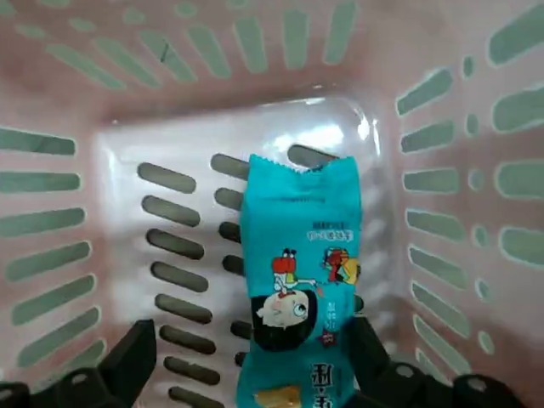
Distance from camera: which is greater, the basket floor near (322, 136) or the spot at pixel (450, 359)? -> basket floor near (322, 136)
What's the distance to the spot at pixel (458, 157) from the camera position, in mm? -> 105
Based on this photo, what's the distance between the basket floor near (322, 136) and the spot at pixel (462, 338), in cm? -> 10.8
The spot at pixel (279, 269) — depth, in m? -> 0.141
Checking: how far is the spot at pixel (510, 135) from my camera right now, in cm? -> 8.2
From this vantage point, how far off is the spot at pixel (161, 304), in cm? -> 18.2
